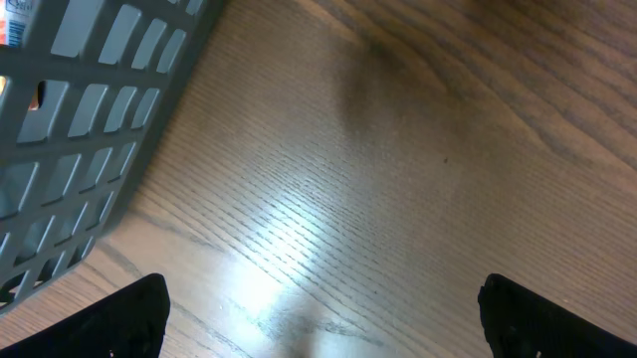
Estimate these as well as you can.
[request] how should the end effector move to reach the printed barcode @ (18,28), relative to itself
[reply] 9.3 cm to the left, 7.1 cm up and 3.9 cm forward to reach the printed barcode @ (18,28).
